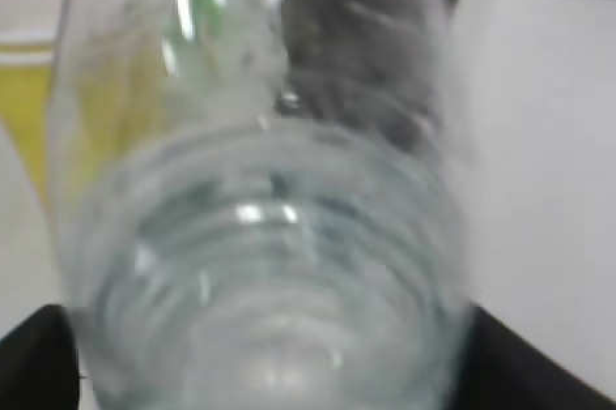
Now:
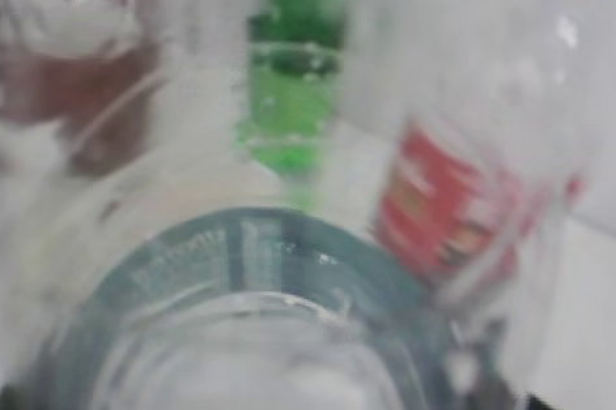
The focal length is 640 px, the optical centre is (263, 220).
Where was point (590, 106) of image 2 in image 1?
out of view
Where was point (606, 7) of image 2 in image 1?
out of view
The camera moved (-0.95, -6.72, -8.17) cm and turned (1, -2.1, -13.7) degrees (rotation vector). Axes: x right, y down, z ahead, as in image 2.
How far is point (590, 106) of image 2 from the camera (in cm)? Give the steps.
Match in image 1: out of view, so can't triangulate
Depth by eye ~ 38.6 cm
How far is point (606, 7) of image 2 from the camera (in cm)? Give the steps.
Match in image 1: out of view, so can't triangulate
Depth by eye ~ 35.2 cm
